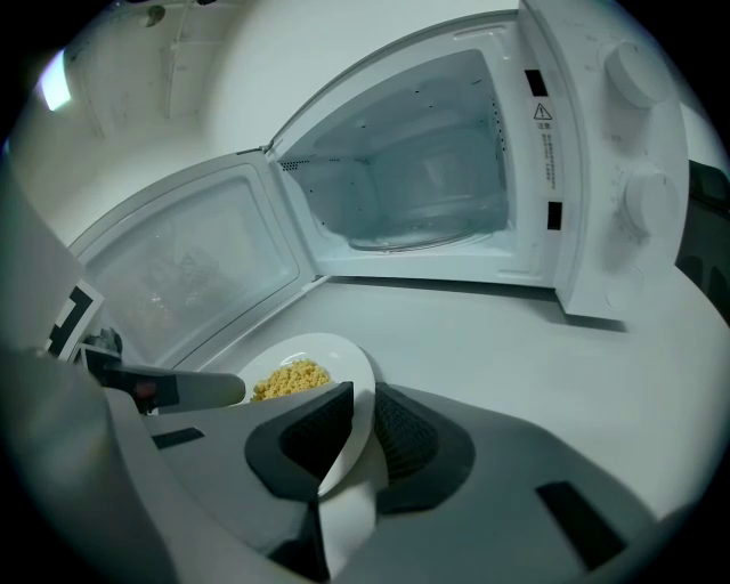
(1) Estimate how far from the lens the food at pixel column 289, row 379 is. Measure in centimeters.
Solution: 13.7 cm or so.
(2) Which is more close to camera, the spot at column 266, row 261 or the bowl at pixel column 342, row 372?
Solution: The bowl at pixel column 342, row 372, it seems.
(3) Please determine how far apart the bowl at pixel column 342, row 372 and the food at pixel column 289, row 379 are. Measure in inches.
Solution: Just about 2.0 in.
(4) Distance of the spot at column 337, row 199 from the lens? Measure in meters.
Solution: 0.342 m from the camera.
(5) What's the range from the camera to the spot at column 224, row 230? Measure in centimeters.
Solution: 19.2 cm from the camera.
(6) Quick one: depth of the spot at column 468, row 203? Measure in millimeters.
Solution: I'd estimate 319 mm.
